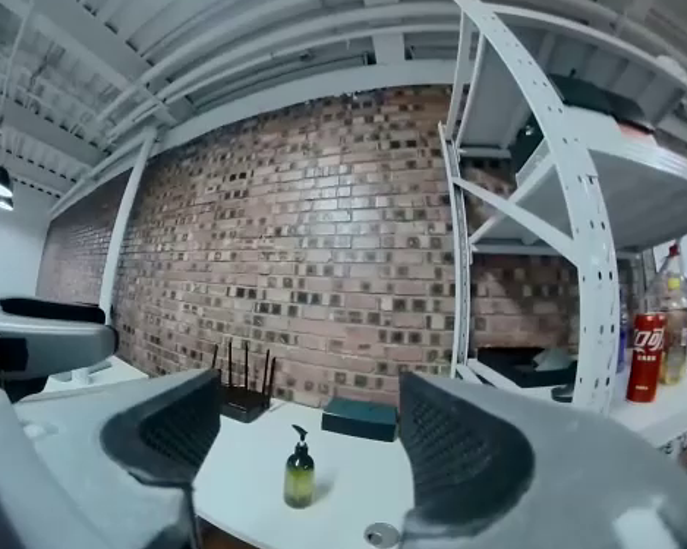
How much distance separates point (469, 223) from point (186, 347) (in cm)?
146.9

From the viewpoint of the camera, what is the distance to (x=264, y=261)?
0.966 m

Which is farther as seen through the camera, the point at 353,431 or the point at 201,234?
the point at 201,234

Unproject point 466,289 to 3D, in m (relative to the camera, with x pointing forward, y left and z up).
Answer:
(0.734, -0.424, -0.052)

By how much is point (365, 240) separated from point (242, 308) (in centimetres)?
63.2

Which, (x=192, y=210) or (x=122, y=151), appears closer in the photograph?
(x=192, y=210)

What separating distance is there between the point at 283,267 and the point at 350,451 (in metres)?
0.734

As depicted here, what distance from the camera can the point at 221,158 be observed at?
3.749 feet

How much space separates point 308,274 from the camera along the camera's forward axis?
91.6 centimetres

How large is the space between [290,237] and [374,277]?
0.407 metres

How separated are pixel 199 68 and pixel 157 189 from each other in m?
0.948

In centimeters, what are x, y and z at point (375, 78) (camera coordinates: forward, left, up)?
(101.3, -22.8, 111.1)

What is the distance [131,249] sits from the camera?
4.001ft

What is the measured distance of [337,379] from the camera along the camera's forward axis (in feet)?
2.701

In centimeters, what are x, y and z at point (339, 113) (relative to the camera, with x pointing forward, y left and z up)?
(102.4, -0.3, 86.2)

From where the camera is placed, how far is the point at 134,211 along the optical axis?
1295mm

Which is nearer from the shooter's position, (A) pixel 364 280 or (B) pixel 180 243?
(A) pixel 364 280

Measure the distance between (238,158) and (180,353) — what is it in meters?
1.184

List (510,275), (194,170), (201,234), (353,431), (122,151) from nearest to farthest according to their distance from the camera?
(353,431)
(510,275)
(201,234)
(194,170)
(122,151)

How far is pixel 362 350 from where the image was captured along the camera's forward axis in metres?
0.826

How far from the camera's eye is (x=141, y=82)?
798 millimetres

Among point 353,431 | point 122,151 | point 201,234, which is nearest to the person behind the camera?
point 353,431

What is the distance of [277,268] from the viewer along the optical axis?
3.107ft
